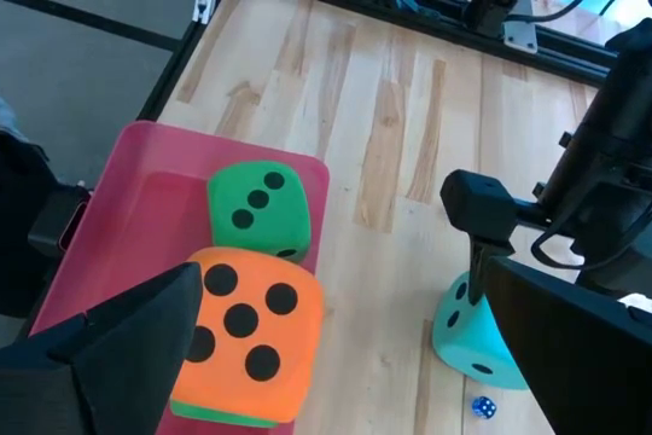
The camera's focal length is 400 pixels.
Input: Would at least one of these be false in the camera view: 'the orange-red die located at x=248, y=336 is right of the gripper', 'the gripper is left of the orange-red die located at x=248, y=336'?
Output: yes
Input: When rendering a z-buffer whose values increase with distance from the camera, which has the larger value, the orange-red die located at x=248, y=336 or the green die located at x=260, y=210?
Output: the green die
Input: Would moving the gripper right in the camera's view bring it closer to the green die located at x=260, y=210?
Output: no
Input: If the photo were read like a map with north at the top, which of the orange-red die located at x=248, y=336 or the green die located at x=260, y=210 would be further north?
Output: the green die
